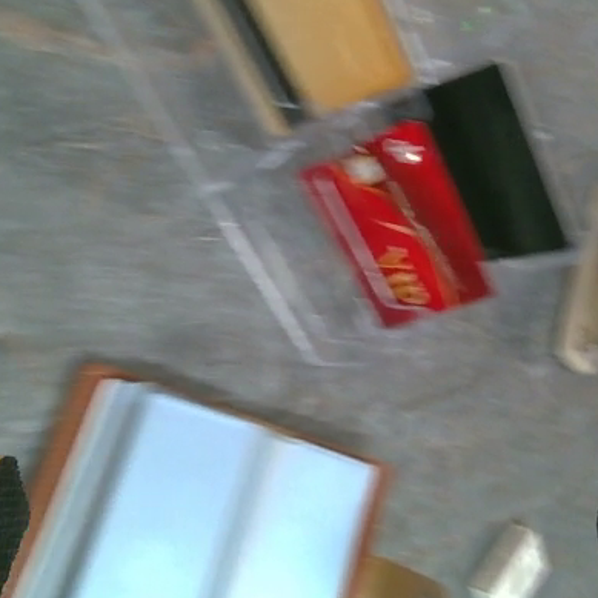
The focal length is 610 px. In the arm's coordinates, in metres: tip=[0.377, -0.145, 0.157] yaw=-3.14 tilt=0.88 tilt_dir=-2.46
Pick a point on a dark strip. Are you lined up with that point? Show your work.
Dark strip: at (286, 99)
Spot straight below the gripper: (19, 387)
Gap right in the picture ≈ 0.085 m
Gap up in the picture ≈ 0.106 m
Picture right, in the arm's axes = (cos(yaw), sin(yaw)) = (cos(-3.14), sin(-3.14)) = (-1.000, -0.002)
Picture up, in the arm's axes = (-sin(yaw), cos(yaw)) = (0.002, -1.000)
Move = gap right × picture right + gap up × picture up = 0.085 × (-1.000, -0.002) + 0.106 × (0.002, -1.000) = (-0.085, -0.106) m
Goal = tip + move = (0.377, -0.145) + (-0.085, -0.106) = (0.292, -0.251) m
Length of the move = √((-0.085)² + (-0.106)²) = 0.136 m
Lined up (within 0.02 m)? 0.136 ≥ 0.02, so no
